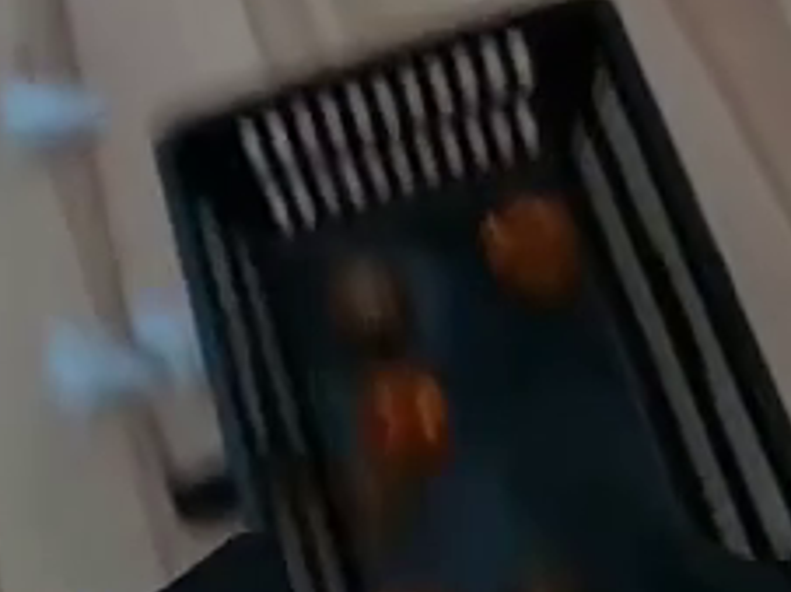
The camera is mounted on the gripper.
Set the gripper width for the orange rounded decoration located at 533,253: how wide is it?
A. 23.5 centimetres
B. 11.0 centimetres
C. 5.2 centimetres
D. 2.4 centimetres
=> D
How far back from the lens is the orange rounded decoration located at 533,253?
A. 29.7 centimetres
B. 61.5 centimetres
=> A
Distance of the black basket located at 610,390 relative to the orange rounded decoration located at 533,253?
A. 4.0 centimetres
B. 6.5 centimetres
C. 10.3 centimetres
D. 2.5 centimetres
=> A
